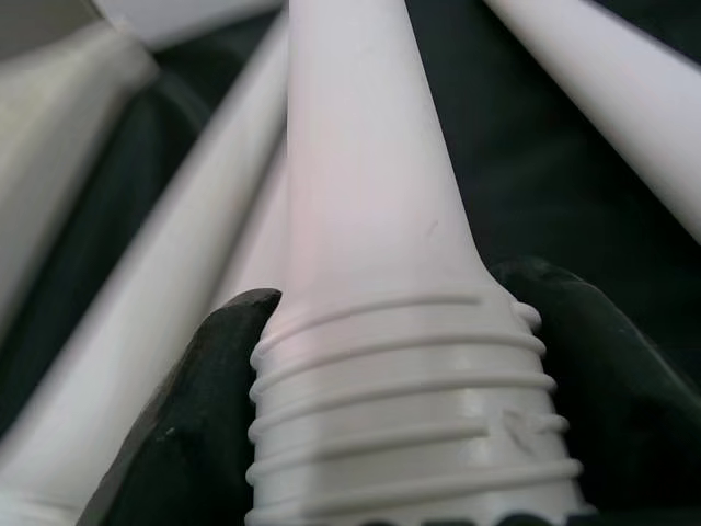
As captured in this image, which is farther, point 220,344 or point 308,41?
point 308,41

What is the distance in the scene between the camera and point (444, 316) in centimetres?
6.0

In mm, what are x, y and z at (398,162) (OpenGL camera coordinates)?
(9, 18, -82)

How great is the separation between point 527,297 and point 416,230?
0.074 feet

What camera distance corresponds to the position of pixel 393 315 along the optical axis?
0.197 feet

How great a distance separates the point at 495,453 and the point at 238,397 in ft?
0.12

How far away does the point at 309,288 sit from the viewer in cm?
6.8

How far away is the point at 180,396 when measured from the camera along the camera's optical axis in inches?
2.36

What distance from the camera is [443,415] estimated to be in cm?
5.5

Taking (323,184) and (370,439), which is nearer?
(370,439)

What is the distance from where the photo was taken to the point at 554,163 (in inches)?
6.74

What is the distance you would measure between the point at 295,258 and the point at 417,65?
2.58 inches

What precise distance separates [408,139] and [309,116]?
2.3 cm

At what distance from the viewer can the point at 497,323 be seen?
6.1 centimetres

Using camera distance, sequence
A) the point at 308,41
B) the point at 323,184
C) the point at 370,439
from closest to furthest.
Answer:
the point at 370,439, the point at 323,184, the point at 308,41

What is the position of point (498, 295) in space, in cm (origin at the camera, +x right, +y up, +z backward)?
(2.1, -0.5, -6.5)

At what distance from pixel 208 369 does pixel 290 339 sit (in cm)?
1.3

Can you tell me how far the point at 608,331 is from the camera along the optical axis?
0.06 metres

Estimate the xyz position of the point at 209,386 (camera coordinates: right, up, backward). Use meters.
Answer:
(-0.020, -0.018, -0.061)

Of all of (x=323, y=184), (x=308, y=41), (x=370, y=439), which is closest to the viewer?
(x=370, y=439)

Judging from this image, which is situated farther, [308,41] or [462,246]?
[308,41]

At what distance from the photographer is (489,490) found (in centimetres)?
5.4
